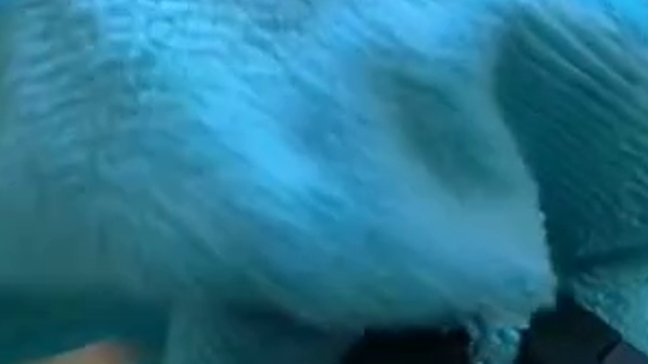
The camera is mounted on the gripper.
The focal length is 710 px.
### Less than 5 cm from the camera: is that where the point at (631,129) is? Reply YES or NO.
NO.

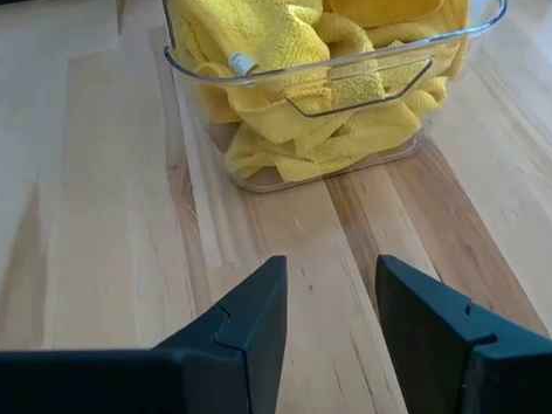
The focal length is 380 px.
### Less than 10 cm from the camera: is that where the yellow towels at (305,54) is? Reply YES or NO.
NO.

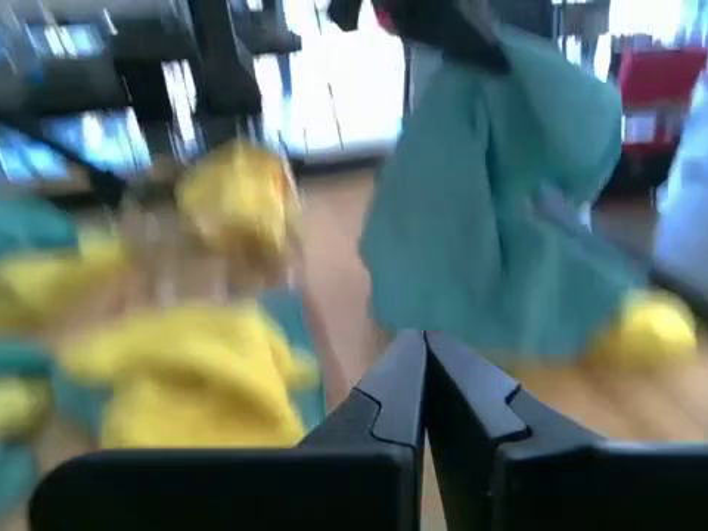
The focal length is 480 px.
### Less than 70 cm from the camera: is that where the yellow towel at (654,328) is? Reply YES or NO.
YES.

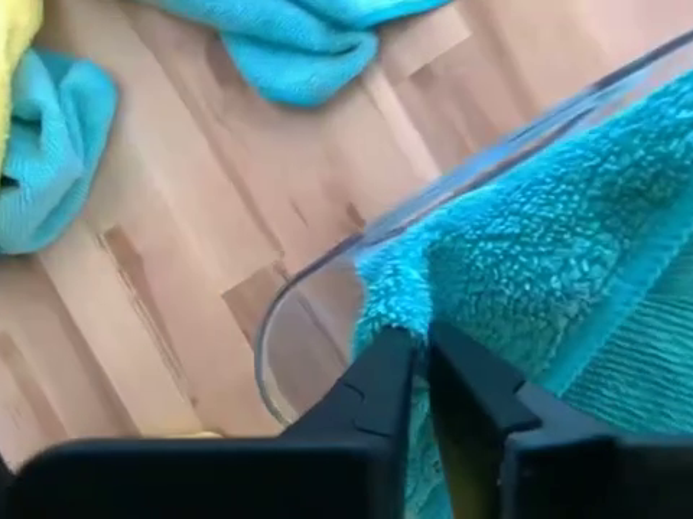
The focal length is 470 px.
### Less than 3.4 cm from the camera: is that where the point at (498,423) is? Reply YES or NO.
NO.

